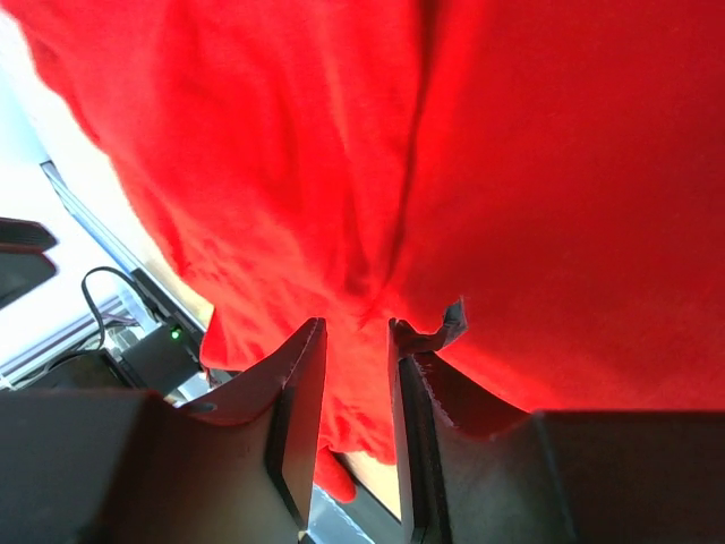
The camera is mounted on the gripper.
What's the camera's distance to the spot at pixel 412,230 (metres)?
0.128 metres
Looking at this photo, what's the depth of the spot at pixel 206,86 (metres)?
0.139 metres
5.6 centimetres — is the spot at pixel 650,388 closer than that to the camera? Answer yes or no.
No
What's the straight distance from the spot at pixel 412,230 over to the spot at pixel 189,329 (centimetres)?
37.7 centimetres
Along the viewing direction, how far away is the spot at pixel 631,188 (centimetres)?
7.9 centimetres
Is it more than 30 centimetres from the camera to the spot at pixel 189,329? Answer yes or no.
Yes
